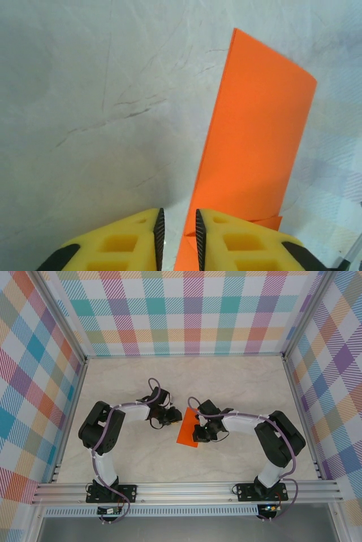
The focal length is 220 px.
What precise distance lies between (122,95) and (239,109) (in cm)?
6.4

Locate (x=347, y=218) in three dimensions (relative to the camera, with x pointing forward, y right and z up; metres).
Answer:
(0.353, 0.272, -0.132)

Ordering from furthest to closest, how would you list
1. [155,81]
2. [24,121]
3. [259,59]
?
[259,59] > [155,81] > [24,121]

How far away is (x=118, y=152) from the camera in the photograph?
7.6cm

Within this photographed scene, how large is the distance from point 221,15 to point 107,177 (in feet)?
0.254

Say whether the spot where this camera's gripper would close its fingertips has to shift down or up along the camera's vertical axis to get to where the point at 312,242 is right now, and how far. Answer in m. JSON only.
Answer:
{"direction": "down", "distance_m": 0.091}

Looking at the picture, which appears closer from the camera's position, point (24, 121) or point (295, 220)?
point (24, 121)

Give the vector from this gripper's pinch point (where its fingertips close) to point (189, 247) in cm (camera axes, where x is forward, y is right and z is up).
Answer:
(2.1, 0.5, -2.2)

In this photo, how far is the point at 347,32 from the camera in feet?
0.573

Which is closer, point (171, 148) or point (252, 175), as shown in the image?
point (171, 148)

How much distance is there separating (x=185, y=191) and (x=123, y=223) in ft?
0.115

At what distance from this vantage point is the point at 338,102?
20.1 centimetres

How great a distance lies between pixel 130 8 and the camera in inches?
2.64

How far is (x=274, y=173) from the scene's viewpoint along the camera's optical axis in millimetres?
153

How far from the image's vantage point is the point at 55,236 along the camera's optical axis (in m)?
0.070

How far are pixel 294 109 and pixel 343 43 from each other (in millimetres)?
83

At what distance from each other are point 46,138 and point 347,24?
22.0 cm

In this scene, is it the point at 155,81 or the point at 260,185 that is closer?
the point at 155,81

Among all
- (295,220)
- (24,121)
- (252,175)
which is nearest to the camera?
(24,121)

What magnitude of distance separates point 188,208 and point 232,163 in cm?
3.4

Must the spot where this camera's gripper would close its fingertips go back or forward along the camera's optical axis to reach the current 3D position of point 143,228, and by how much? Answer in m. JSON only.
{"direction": "back", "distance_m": 0.021}

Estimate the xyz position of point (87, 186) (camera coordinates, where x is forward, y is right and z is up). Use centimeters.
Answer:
(7.2, -2.9, -1.7)

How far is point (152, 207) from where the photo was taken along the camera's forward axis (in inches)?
3.62

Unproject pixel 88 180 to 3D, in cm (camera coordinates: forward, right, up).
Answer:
(7.2, -2.9, -1.4)

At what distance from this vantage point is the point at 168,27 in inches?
3.02

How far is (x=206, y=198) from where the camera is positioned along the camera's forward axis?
0.370 ft

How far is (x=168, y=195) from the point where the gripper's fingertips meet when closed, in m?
0.011
